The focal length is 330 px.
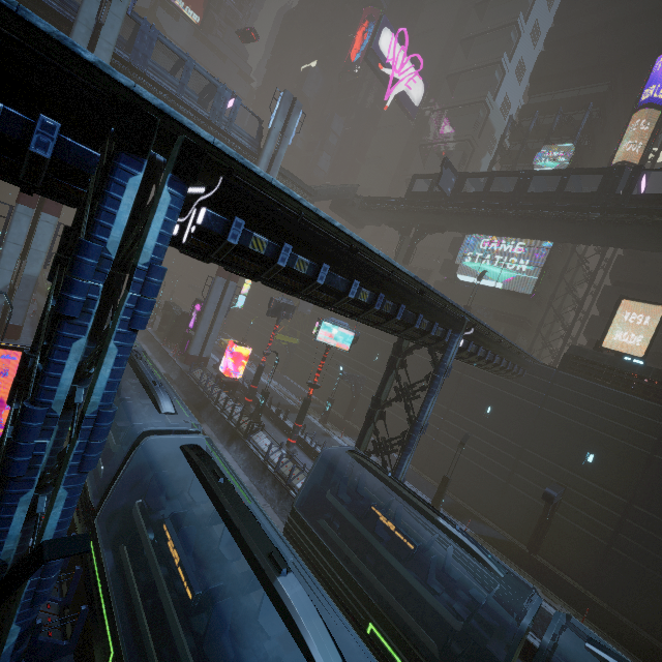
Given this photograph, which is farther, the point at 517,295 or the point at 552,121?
the point at 552,121

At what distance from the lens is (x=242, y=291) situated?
2064 inches

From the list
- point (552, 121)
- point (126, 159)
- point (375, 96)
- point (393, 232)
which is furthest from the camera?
point (375, 96)

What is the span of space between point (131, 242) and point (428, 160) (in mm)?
57692

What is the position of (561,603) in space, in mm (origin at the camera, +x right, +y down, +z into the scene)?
(12277, 14539, 17656)

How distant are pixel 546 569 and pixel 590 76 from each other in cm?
4887

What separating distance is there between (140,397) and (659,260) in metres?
40.8

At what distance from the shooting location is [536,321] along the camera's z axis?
123 ft

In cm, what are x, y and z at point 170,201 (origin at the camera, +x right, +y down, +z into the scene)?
(-296, -239, 609)

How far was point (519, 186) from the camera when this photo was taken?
28.5m

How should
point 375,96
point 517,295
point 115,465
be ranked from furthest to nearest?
point 375,96 → point 517,295 → point 115,465

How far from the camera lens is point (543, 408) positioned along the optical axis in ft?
76.8

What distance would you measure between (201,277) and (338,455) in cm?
6188

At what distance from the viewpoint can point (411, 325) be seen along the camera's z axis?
1270 centimetres

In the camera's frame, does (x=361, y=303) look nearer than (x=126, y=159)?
No

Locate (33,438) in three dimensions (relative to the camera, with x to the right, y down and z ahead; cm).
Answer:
(-519, 187, 578)

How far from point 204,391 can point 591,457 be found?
91.4 ft

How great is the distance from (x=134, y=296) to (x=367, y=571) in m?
11.0

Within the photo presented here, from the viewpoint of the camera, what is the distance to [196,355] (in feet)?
105

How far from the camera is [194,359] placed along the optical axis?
32.1 meters

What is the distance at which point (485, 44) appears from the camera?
171ft

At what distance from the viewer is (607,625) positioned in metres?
17.4

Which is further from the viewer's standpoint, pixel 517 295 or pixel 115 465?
pixel 517 295
